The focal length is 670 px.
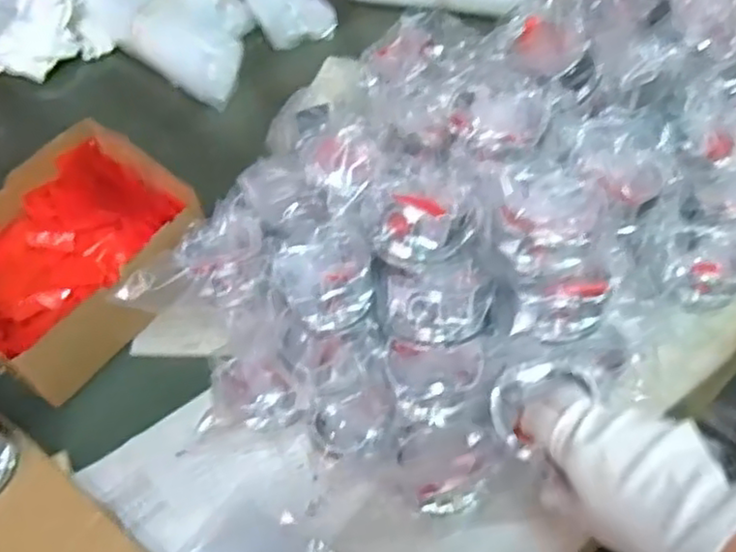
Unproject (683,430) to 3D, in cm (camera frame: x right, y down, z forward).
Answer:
(18.7, 9.2, 39.5)

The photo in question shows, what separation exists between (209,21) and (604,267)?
49.3 centimetres

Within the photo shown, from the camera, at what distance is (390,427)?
0.49 meters

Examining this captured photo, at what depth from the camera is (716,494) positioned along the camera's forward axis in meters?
0.36

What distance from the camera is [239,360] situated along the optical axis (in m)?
0.53

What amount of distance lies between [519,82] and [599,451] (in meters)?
0.26

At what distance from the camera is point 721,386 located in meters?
0.55

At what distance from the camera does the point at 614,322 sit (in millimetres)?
498

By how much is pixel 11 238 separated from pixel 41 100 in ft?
0.76

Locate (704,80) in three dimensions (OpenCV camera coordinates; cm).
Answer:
(28.0, -16.2, 56.6)

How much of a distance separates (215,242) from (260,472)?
0.622 ft

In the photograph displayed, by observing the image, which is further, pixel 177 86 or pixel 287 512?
pixel 177 86

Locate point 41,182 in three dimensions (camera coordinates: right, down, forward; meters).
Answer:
(-0.296, -0.084, 0.603)

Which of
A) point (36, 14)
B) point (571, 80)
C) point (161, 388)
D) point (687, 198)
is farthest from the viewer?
point (36, 14)

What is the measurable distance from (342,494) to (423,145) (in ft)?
0.92

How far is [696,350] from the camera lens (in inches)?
22.18

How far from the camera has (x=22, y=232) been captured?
22.80 inches

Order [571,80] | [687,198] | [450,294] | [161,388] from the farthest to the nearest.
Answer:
[161,388]
[687,198]
[571,80]
[450,294]

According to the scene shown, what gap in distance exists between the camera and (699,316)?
57.5cm

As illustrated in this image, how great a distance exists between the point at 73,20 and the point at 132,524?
1.812ft

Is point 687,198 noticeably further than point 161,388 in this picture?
No

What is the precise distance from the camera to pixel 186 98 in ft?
2.38

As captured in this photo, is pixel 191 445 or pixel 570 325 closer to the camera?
pixel 570 325
